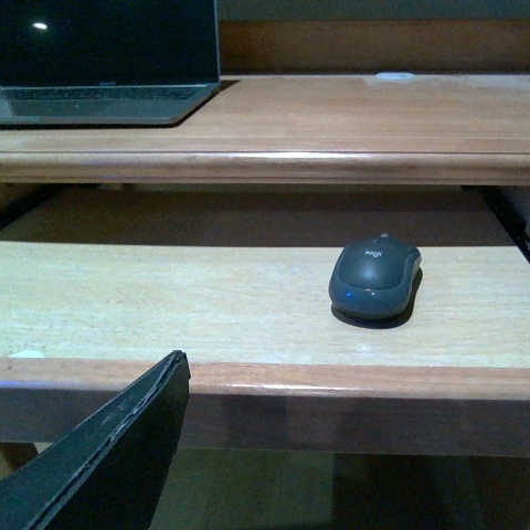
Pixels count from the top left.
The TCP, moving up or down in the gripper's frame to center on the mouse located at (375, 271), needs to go 7.2 centimetres down.
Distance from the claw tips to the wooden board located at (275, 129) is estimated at 35.7 centimetres.
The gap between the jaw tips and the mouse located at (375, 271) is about 18.4 centimetres.
